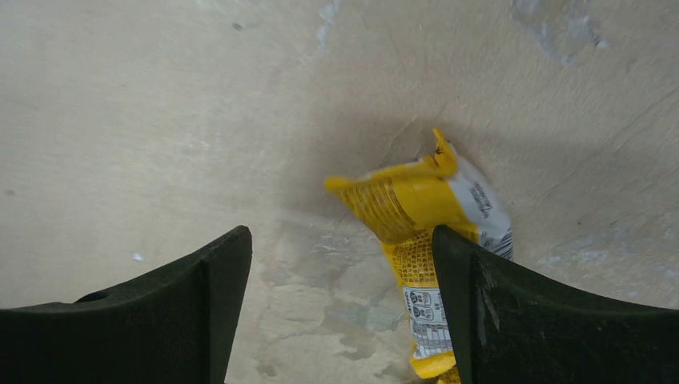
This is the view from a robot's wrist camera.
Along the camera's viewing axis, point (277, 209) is 0.171 m out.
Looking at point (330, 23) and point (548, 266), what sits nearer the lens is point (330, 23).
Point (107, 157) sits 0.168 m from the camera.
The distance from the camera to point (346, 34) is 0.132 m.
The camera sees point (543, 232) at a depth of 0.160 m.
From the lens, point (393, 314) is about 0.192 m away.
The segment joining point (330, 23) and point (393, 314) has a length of 0.148 m.
